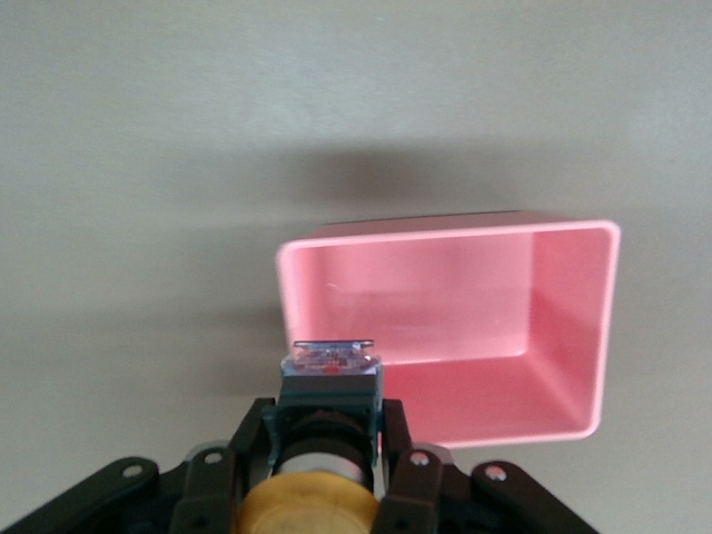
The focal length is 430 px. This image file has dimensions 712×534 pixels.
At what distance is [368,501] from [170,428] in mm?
232

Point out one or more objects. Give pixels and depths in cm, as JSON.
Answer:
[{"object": "counter", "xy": [334, 110], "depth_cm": 23.3}, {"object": "pink box", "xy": [567, 334], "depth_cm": 22.7}, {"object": "yellow button", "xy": [309, 507], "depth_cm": 9.8}]

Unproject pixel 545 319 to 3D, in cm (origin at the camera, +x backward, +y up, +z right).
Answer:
(-24.8, -3.0, 10.8)

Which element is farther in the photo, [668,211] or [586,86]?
[668,211]

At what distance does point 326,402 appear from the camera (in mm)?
134

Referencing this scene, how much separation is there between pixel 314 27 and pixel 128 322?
203mm

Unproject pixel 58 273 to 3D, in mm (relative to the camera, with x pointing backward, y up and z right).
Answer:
(-255, -3, -179)

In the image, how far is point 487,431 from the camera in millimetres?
223

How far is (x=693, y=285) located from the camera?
0.268 metres

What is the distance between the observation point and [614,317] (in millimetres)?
273

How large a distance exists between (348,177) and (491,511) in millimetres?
184

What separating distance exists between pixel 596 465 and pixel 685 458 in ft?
0.209

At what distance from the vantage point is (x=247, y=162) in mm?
240

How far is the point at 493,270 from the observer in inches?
10.15

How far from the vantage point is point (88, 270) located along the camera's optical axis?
25.5 centimetres

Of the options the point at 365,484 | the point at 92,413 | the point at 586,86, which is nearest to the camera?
the point at 365,484

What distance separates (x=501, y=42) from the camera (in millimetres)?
225

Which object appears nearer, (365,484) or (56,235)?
(365,484)
